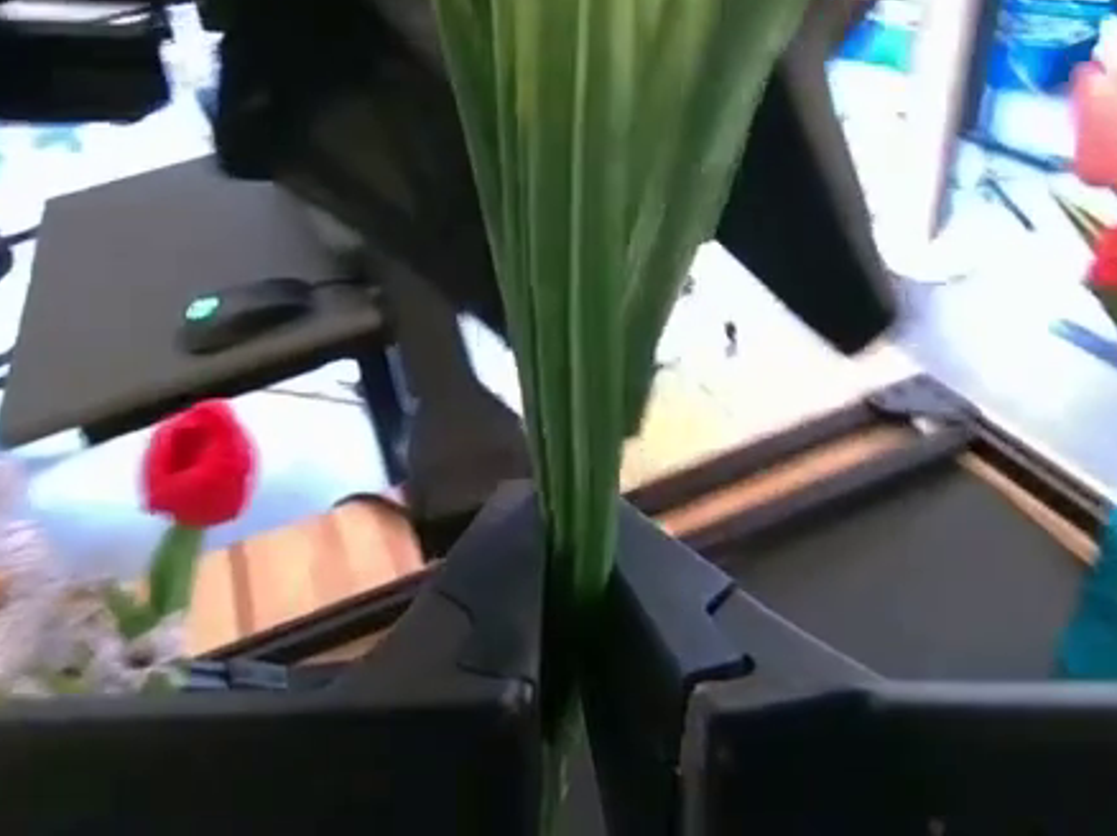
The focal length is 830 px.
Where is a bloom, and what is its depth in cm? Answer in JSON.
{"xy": [202, 454], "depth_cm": 24.4}
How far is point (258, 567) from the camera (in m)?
0.610
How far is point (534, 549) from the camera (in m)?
0.084
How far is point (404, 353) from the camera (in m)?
0.459
